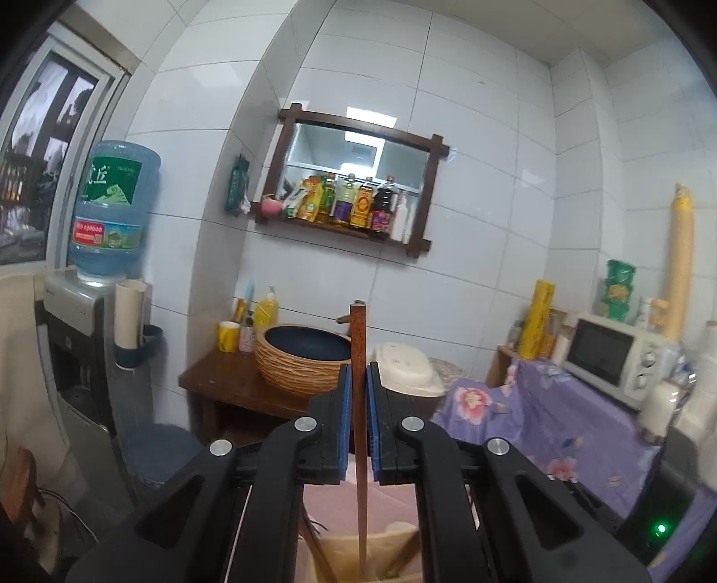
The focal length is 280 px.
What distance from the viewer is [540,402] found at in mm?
839

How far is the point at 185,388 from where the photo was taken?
0.703 m

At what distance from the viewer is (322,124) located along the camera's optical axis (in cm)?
102.7

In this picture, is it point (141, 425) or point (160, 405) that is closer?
point (141, 425)

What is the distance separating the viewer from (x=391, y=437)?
0.256ft

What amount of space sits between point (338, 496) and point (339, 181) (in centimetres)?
106.2

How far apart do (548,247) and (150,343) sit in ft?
5.796

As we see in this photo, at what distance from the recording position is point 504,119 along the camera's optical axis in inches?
42.37

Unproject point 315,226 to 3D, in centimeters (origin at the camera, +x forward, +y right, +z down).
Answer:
(103.9, -16.9, -29.1)

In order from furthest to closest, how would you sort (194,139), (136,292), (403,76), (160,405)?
(403,76) > (160,405) > (194,139) > (136,292)

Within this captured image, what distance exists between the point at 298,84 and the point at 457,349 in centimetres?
150.3

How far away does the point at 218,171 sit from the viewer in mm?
709

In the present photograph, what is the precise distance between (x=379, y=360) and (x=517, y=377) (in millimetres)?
680

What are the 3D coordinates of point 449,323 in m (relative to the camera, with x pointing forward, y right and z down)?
(1.224, 0.417, 0.102)

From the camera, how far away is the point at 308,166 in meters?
1.083

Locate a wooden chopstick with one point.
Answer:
[358,358]

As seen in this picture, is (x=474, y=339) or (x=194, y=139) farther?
(x=474, y=339)

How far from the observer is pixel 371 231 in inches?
41.14
